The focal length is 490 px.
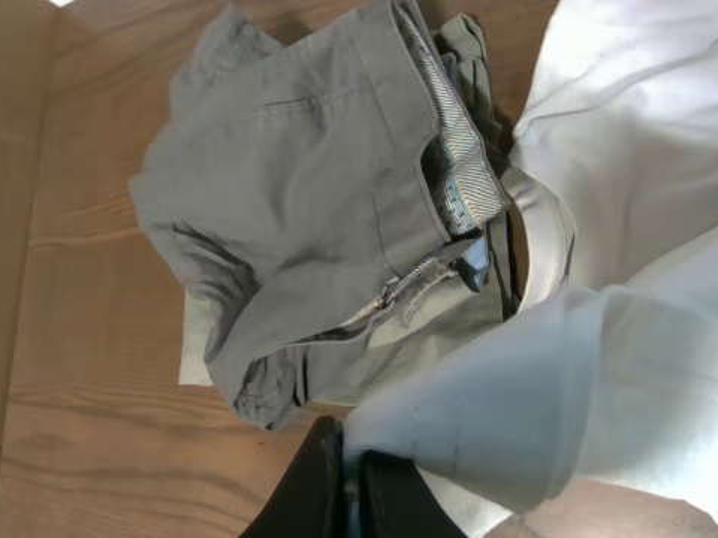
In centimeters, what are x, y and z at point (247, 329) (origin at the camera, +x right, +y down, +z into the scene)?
(-7.6, 4.1, 32.7)

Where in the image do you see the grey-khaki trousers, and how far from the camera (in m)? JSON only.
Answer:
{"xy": [305, 211], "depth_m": 0.369}

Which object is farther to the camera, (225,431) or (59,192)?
(59,192)

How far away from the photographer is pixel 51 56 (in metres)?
0.666

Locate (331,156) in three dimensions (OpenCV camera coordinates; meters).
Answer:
(-0.021, -0.083, 0.356)

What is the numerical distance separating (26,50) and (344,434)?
30.59 inches

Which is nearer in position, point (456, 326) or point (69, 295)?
point (456, 326)

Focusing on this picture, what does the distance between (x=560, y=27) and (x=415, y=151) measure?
167 mm

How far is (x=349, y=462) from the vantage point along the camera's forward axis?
0.079m

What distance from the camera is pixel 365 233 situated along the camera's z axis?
0.284m

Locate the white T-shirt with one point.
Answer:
(678, 301)

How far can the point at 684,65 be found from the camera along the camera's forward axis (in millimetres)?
311

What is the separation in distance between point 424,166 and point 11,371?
59.0cm

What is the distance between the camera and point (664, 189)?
30.2 centimetres

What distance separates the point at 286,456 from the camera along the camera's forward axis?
1.314 feet

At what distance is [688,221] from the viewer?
11.56 inches

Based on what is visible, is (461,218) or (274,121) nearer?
(461,218)

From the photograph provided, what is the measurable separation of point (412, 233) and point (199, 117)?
0.724 ft

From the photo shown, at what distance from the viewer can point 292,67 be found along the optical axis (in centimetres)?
35.8
